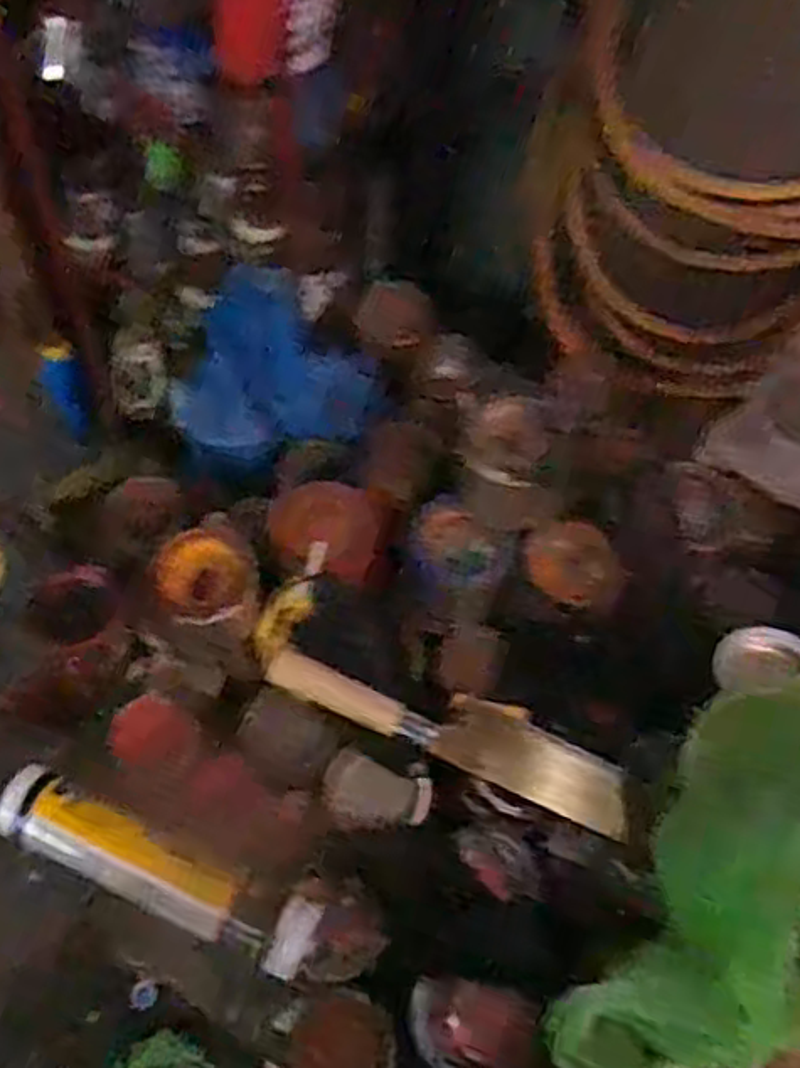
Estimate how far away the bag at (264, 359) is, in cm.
85.0
